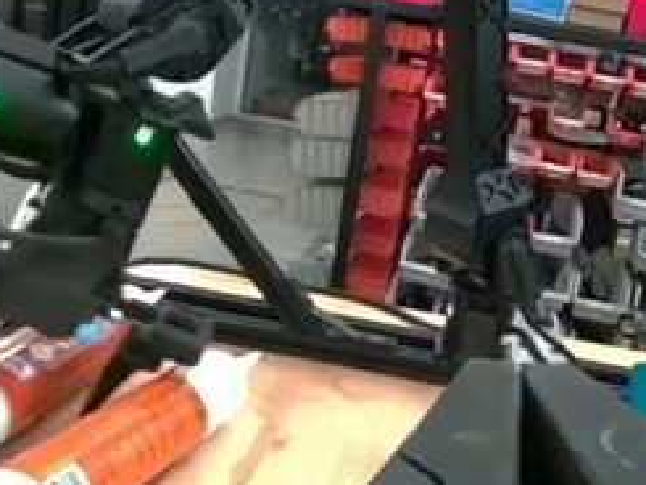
i need the depth for the spot at <499, 69>
No need to be exact.
Answer: 0.6m
How far away from the viewer does the spot at <344, 220> sit? No need to be exact.
Answer: 2.5m
Where along the depth axis is the spot at <618, 119>, counting from the camera? No need to be exact.
Answer: 2.1m
depth of the spot at <507, 291>
No need to be exact.
Answer: 0.7m
What's the distance from my viewpoint to the spot at <330, 267>? No need to be exact.
Answer: 2.6m
Seen from the camera, which is farther off, the spot at <38, 146> or the spot at <626, 125>?
Answer: the spot at <626, 125>
